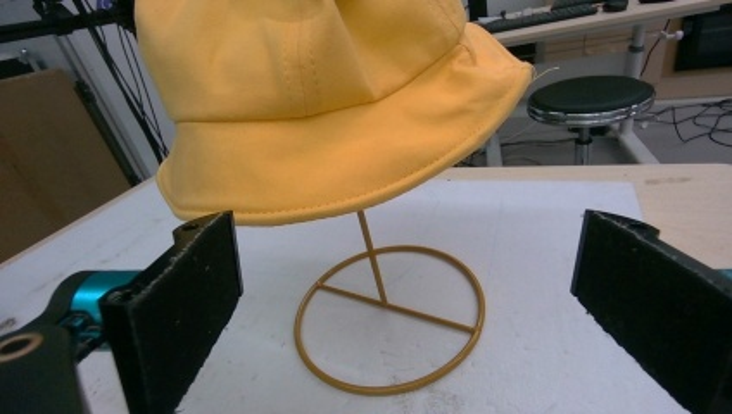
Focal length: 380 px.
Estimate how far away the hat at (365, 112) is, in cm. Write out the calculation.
Real size: about 15.0 cm
Endpoints: (168, 112), (510, 112)
Size in the image = 510 - 168 = 342 px
Distance = focal length * real size / size in the image = 380 * 15.0 / 342 = 16.7 cm
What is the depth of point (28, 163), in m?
1.658
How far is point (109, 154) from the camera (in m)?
1.954
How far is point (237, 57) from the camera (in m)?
0.156
